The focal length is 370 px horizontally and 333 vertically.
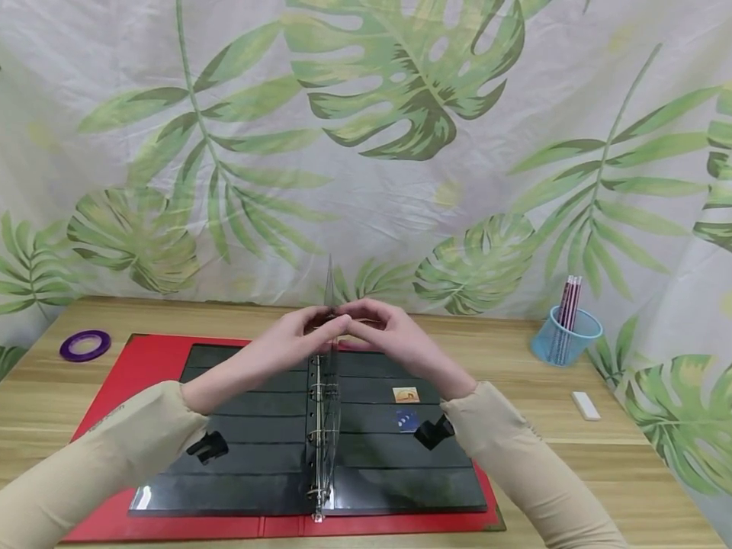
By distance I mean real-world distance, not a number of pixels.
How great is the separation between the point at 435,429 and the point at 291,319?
211 millimetres

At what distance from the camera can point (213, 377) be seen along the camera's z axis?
32.0cm

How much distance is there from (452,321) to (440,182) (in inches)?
15.18

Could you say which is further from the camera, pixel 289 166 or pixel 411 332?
pixel 289 166

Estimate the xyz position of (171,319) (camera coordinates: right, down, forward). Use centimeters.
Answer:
(-36.6, 9.5, 67.6)

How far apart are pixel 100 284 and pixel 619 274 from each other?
978 mm

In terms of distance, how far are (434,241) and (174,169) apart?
0.443m

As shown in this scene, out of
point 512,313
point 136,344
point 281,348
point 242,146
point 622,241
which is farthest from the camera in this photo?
point 512,313

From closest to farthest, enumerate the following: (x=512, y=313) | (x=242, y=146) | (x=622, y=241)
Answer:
1. (x=242, y=146)
2. (x=622, y=241)
3. (x=512, y=313)

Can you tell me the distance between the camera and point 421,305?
76.5 cm

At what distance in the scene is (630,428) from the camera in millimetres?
630

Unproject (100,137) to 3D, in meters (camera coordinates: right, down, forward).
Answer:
(-0.342, -0.197, 0.460)

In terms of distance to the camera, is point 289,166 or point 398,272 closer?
point 289,166

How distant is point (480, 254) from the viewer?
718 millimetres

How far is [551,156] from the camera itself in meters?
0.639

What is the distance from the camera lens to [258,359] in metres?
0.335

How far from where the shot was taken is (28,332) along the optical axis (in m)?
0.618

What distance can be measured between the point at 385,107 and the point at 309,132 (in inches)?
4.53

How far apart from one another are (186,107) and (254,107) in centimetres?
9.2

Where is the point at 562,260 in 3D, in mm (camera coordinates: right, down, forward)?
(375, -29, 732)

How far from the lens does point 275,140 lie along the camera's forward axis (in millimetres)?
540

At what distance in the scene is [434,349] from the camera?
1.319 ft

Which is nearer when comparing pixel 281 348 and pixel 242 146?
pixel 281 348
